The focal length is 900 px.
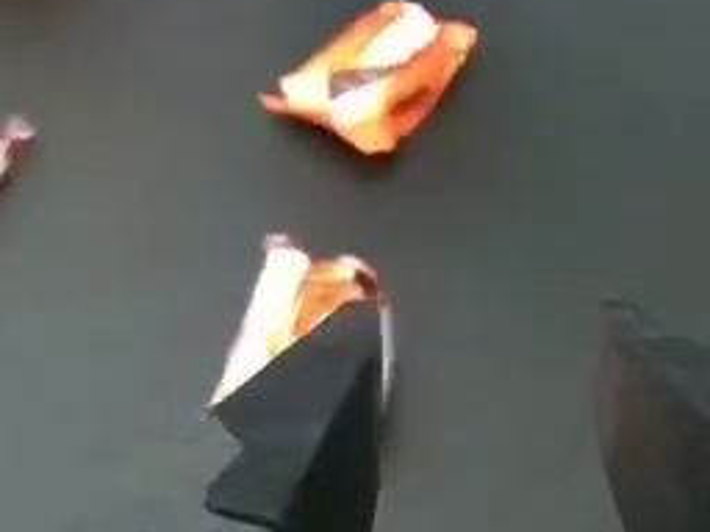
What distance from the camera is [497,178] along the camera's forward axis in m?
0.32

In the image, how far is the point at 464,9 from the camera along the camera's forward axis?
362 mm

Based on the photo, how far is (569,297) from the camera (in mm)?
289

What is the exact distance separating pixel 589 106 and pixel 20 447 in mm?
225

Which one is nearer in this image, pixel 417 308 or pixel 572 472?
pixel 572 472

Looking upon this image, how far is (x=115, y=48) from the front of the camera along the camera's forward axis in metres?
0.36

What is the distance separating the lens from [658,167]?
31.5 cm

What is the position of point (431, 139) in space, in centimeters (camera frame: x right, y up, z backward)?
(2.8, 4.6, -32.7)

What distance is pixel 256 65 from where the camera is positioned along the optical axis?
0.35 m

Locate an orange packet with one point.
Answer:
(306, 303)

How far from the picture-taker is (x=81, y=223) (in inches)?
12.34

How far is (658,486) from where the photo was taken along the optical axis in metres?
0.09

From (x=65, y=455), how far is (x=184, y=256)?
73mm

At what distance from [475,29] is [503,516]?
0.20 meters

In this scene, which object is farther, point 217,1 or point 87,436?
point 217,1

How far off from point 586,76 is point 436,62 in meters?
0.06

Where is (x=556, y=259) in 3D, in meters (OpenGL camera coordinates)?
(0.067, 0.003, -0.297)

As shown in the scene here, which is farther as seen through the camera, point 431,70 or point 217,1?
point 217,1
